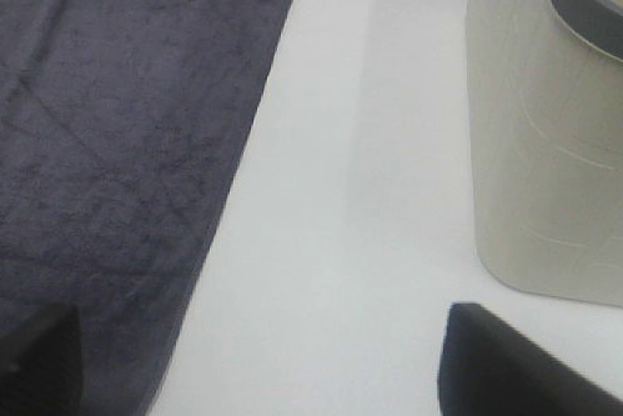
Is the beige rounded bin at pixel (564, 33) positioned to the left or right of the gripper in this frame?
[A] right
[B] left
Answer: A
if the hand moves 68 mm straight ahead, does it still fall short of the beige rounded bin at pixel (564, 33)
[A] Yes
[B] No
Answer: A
